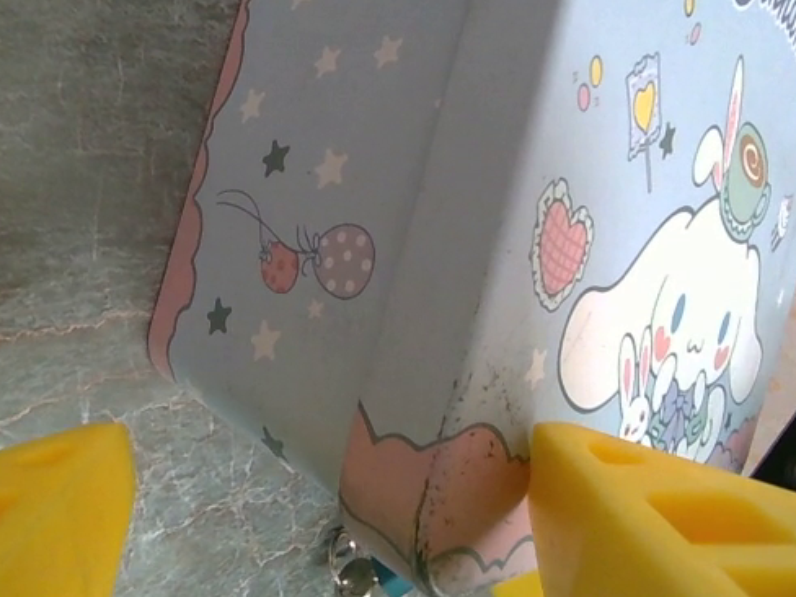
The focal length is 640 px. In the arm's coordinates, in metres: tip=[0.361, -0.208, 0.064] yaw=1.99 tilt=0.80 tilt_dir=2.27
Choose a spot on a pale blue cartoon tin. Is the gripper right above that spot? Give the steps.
Pale blue cartoon tin: at (455, 150)
Spot straight below the gripper: (324, 454)
Error right in the picture ≈ 0.015 m
Error up in the picture ≈ 0.044 m
Picture right, in the arm's axes = (cos(yaw), sin(yaw)) = (cos(1.99), sin(1.99)) = (-0.407, 0.913)
Picture up, in the arm's axes = (-sin(yaw), cos(yaw)) = (-0.913, -0.407)
Move = error right × picture right + error up × picture up = 0.015 × (-0.407, 0.913) + 0.044 × (-0.913, -0.407) = (-0.046, -0.004) m
Goal = tip + move = (0.361, -0.208) + (-0.046, -0.004) = (0.315, -0.212) m
Length of the move = √((-0.046)² + (-0.004)²) = 0.046 m
Lined up (within 0.02 m)? 0.046 ≥ 0.02, so no
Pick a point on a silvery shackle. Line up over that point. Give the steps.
Silvery shackle: at (351, 568)
Spot straight below the gripper: (324, 454)
Error right in the picture ≈ 0.060 m
Error up in the picture ≈ -0.094 m
Picture right, in the arm's axes = (cos(yaw), sin(yaw)) = (cos(1.99), sin(1.99)) = (-0.407, 0.913)
Picture up, in the arm's axes = (-sin(yaw), cos(yaw)) = (-0.913, -0.407)
Move = error right × picture right + error up × picture up = 0.060 × (-0.407, 0.913) + (-0.094) × (-0.913, -0.407) = (0.061, 0.093) m
Goal = tip + move = (0.361, -0.208) + (0.061, 0.093) = (0.422, -0.115) m
Length of the move = √(0.061² + 0.093²) = 0.111 m
Already lined up (within 0.02 m)? 0.111 ≥ 0.02, so no
